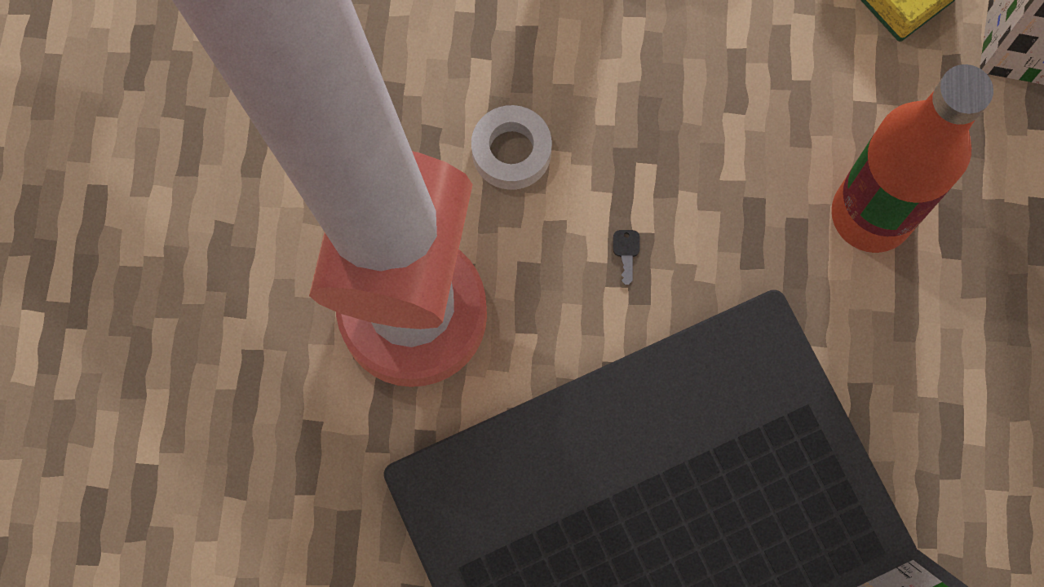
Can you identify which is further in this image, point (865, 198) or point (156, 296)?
point (156, 296)

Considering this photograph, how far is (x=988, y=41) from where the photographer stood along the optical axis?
3.545 ft

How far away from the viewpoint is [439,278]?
83.8 centimetres

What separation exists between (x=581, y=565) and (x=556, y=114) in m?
0.326

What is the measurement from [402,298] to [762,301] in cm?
31.9

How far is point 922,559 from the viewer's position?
980 mm

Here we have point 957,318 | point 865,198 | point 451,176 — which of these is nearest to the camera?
point 451,176

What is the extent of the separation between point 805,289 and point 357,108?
0.510 m

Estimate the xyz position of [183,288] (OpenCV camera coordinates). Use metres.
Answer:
(-0.239, -0.004, 1.051)

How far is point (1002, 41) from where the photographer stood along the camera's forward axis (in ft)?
3.409

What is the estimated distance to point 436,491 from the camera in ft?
3.290

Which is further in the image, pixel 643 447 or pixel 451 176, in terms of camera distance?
pixel 643 447

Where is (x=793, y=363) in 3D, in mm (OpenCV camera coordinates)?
(187, 48, 1025)

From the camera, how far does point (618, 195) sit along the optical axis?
3.506 feet

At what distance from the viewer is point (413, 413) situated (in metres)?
1.028

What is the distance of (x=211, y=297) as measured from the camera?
1049 mm

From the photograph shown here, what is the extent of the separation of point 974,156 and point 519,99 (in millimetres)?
333

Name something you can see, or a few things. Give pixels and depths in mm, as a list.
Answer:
- bottle (911, 162): 908 mm
